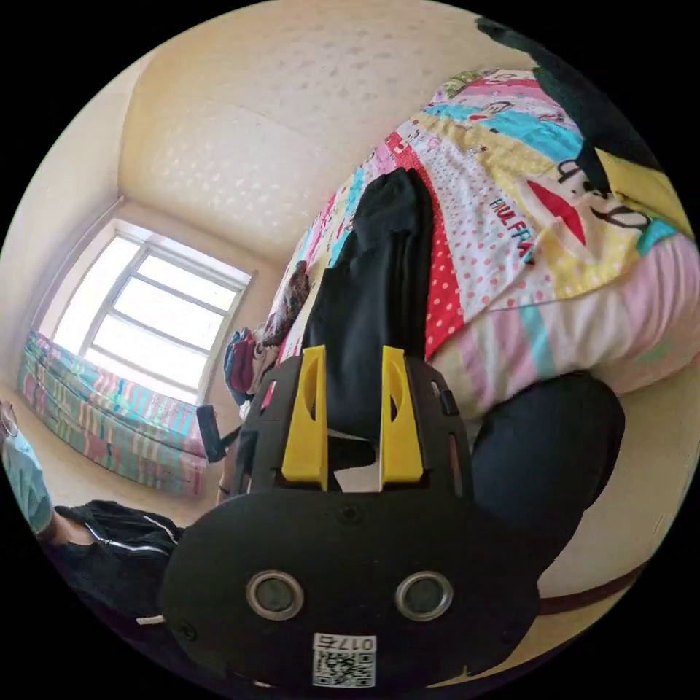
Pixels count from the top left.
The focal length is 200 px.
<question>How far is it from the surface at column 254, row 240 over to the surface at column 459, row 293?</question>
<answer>2.24 m.</answer>
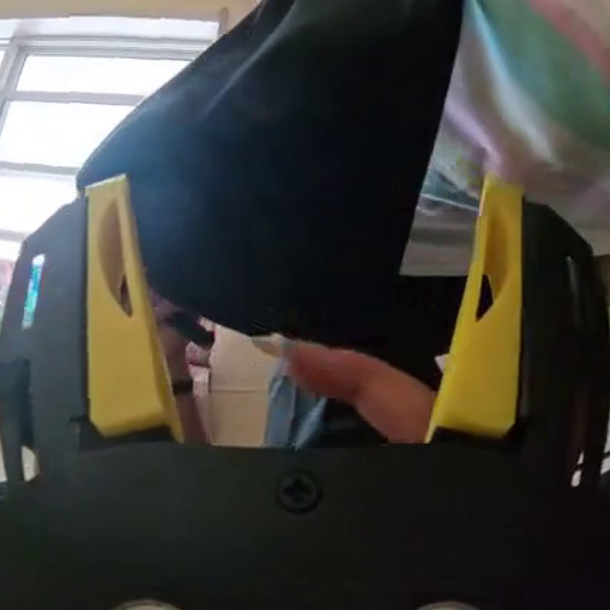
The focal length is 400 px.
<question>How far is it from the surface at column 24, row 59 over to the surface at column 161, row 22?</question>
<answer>0.97 m.</answer>
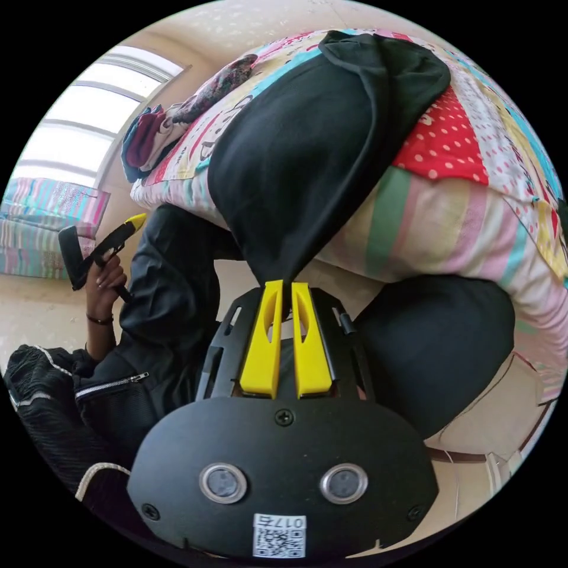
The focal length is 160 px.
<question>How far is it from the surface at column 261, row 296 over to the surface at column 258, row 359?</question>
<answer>0.04 m.</answer>
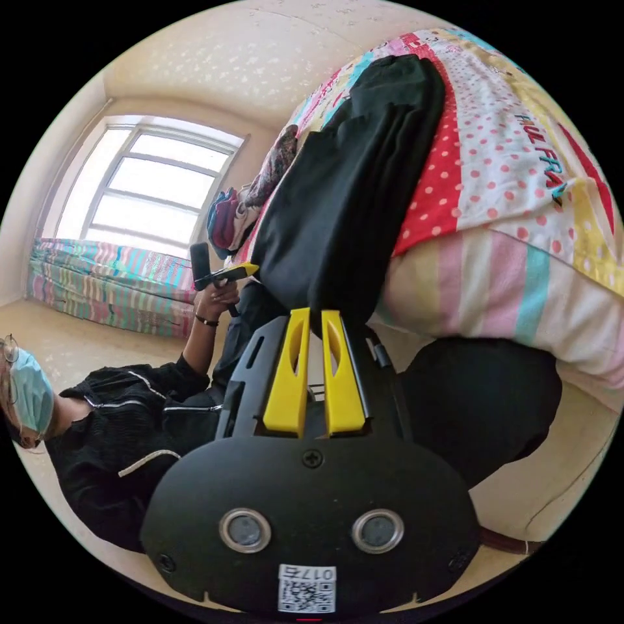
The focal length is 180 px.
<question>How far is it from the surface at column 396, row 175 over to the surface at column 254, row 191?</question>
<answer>0.74 m.</answer>
